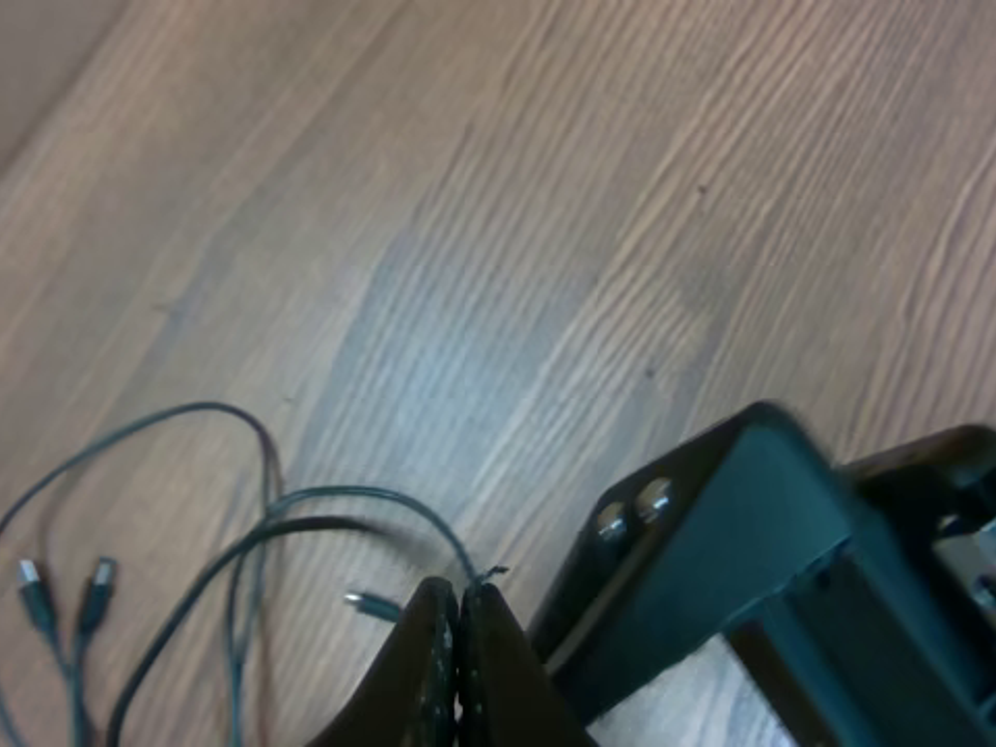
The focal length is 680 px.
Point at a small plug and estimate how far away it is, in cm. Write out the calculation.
Location: (98, 594)
Edges: (87, 633), (108, 560)
Size in the image = sqrt((108 - 87)**2 + (633 - 560)**2) = 76 px
True size ~ 4.2 cm
Distance = focal length * true size / size in the image = 680 * 4.2 / 76 = 37.6 cm
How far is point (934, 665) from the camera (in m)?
0.11
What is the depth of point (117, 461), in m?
0.40
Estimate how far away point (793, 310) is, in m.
0.40
